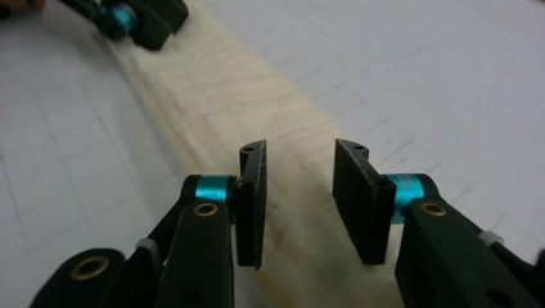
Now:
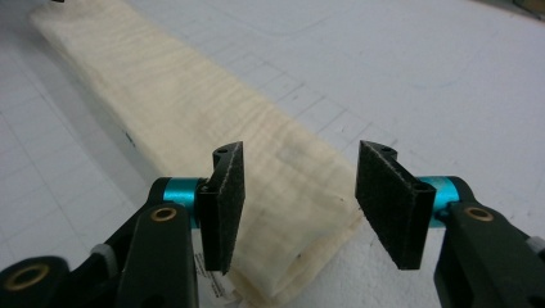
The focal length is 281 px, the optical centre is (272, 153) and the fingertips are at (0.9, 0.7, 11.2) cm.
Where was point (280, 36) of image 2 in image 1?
[376, 62]
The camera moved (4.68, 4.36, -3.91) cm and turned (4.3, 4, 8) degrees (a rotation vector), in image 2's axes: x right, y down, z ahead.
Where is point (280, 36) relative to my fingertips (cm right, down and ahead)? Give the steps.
In image 1: (376, 62)
Lens distortion: small
Without the rotation = (376, 62) rotated by (-4.3, -4, -8) degrees = (341, 75)
Disparity in x = 341 - 280 = 61 px
Pixels from centre = 341 - 272 = 69 px
Depth = (focal length * move right - pixels from centre * move ahead) / disparity = (281 * 4.68 - 69 * (-3.91)) / 61 = (1315.08 - (-269.79)) / 61 = 1584.87 / 61 = 26.0 cm
Right of the camera = (x - centre x) * depth / focal length = (280 - 272) * 26.0 / 281 = 0.7 cm
Down from the camera = (y - centre y) * depth / focal length = (36 - 153) * 26.0 / 281 = -10.8 cm
Offset = (right, down, depth) - fingertips = (0.7, -10.8, 26.0) - (0.9, 0.7, 11.2) = (-0.2, -11.5, 14.8) cm
Between the fingers? no
